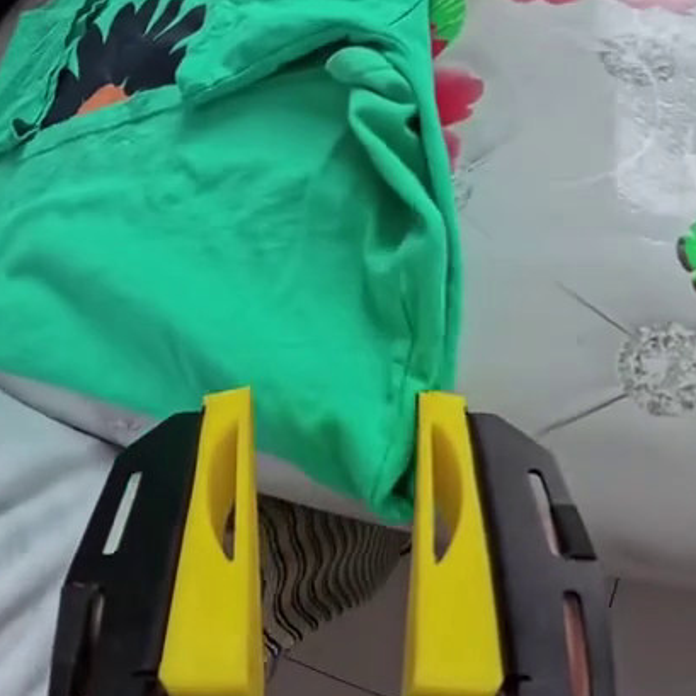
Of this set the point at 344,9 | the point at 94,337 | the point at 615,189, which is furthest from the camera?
the point at 94,337

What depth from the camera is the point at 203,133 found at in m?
0.34

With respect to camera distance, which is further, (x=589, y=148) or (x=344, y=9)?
(x=344, y=9)

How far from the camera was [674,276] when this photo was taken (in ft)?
0.66

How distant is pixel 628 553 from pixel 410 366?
0.15 m

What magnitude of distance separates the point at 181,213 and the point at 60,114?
32.9cm

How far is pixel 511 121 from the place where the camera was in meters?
0.26

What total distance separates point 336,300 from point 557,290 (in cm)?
11.6

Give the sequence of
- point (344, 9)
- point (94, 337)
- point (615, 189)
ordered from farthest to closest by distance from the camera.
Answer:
point (94, 337) > point (344, 9) > point (615, 189)

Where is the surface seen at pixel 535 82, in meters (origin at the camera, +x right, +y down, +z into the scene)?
(0.112, -0.159, 0.253)

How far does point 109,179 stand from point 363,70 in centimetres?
26.7

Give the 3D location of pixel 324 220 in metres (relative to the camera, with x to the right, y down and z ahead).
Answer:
(-0.013, -0.075, 0.275)

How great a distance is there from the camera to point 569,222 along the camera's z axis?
0.752 ft

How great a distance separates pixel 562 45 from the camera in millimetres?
249

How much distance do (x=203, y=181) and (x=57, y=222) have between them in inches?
7.05

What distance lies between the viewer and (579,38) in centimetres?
24.5

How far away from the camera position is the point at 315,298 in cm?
26.7

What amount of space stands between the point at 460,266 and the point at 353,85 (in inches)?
4.55

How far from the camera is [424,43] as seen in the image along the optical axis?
261 millimetres

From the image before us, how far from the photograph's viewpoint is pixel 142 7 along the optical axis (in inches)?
17.83

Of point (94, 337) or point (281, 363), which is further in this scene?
point (94, 337)

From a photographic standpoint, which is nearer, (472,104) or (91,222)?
(472,104)

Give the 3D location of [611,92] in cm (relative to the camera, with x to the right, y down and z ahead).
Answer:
(15.1, -14.8, 23.2)
